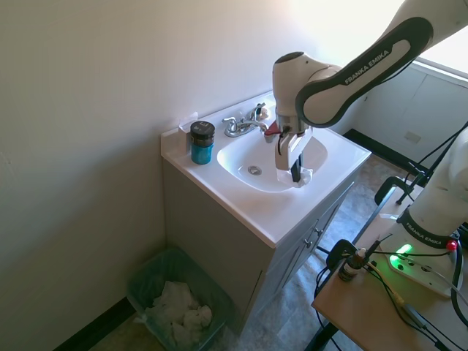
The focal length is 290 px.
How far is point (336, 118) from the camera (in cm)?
56.9
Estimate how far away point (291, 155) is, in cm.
71.2
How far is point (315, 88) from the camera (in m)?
0.55
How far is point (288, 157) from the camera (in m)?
0.70
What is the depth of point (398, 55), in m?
0.49
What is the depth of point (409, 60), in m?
0.49
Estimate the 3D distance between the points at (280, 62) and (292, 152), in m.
0.21
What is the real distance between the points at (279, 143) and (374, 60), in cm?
25.5
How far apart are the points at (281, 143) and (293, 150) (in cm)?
5.1
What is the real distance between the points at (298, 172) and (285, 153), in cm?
13.6
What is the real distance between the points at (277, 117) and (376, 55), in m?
0.26
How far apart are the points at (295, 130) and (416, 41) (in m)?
0.30
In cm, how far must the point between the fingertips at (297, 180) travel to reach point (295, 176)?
2.3
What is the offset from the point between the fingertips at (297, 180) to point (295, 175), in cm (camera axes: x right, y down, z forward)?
-1.1, -1.5, -2.2
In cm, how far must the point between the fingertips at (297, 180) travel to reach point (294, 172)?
3.7
